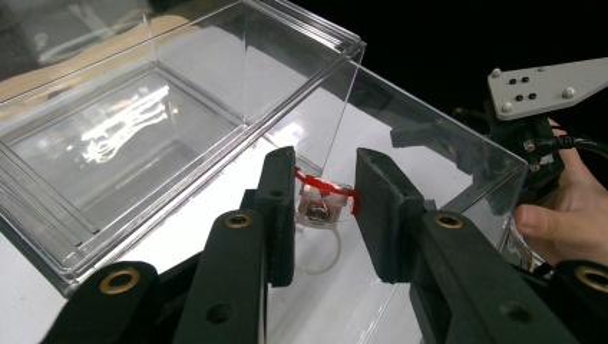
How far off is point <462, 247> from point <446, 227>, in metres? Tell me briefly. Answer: The distance of point <446, 227> from point <462, 247> is about 0.007 metres.
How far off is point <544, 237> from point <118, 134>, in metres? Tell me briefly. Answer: The distance of point <118, 134> from point <544, 237> is about 0.419 metres.
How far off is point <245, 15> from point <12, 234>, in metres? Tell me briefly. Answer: The distance of point <12, 234> from point <245, 15> is about 0.148 metres.
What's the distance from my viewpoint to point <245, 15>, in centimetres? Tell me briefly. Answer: From the viewpoint of this photo, point <245, 15> is 17.5 centimetres away.
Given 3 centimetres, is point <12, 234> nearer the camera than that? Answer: No
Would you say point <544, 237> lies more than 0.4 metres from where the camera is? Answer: No
